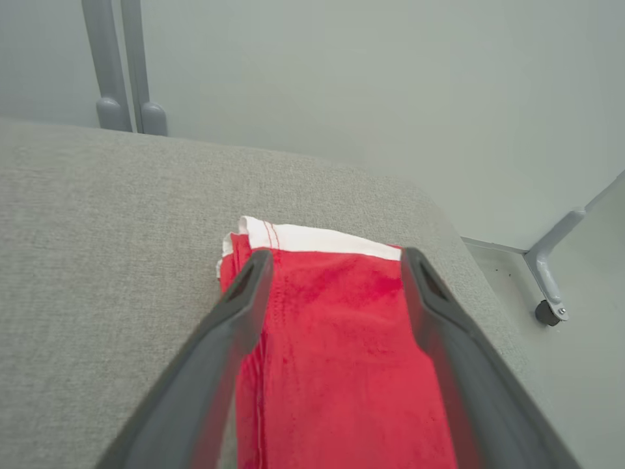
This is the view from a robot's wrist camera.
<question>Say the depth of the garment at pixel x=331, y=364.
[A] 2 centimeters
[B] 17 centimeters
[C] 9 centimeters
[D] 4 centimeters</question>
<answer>B</answer>
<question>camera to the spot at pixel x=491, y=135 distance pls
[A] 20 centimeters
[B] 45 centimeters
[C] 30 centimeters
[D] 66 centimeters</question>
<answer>D</answer>
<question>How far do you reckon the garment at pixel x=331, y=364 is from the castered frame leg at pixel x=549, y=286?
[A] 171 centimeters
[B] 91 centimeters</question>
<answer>B</answer>
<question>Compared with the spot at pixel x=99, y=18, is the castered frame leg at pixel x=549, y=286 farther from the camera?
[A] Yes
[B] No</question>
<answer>A</answer>
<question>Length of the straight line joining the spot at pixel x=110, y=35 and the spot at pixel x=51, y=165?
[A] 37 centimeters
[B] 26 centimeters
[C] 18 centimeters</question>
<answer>A</answer>
